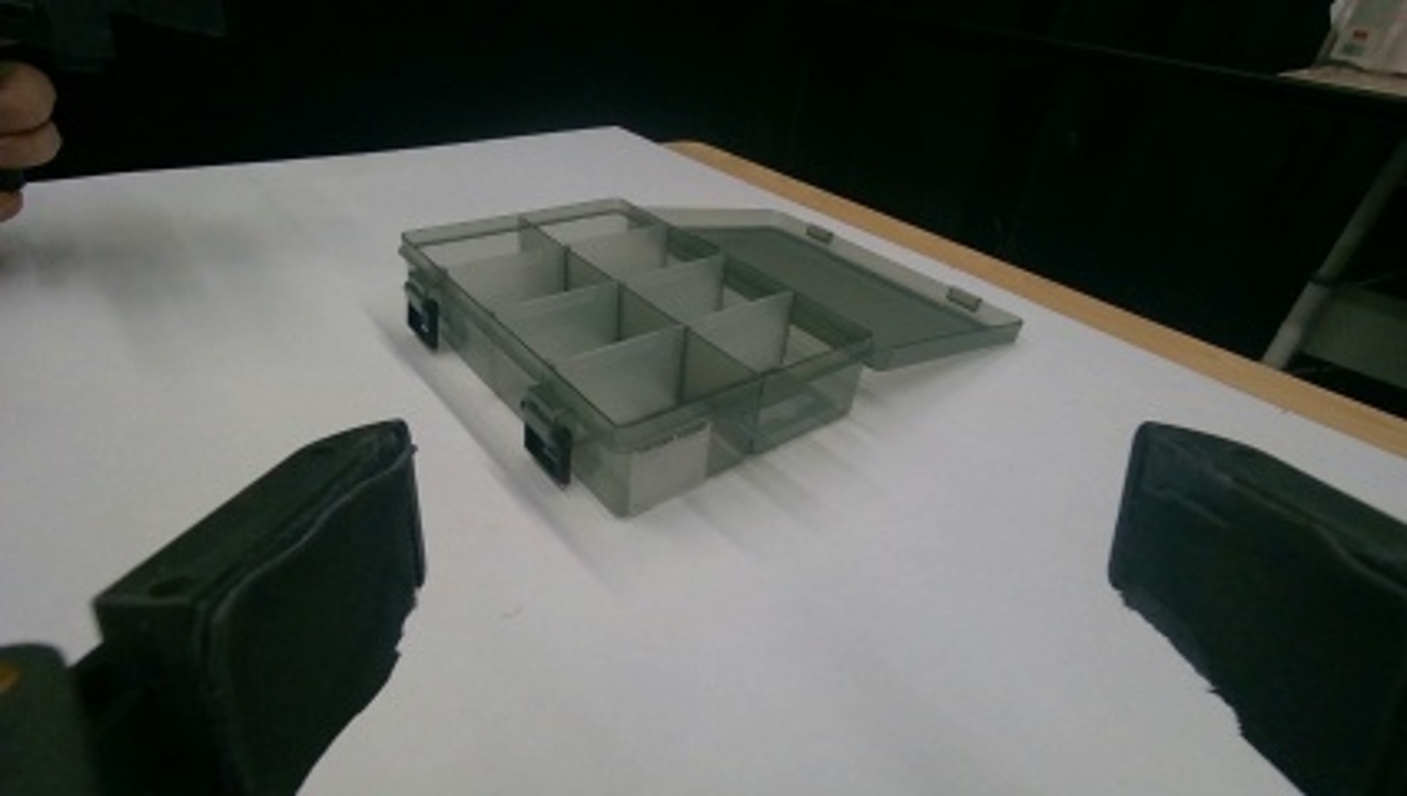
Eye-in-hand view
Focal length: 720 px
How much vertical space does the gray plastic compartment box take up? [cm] It stands 4.4 cm high.
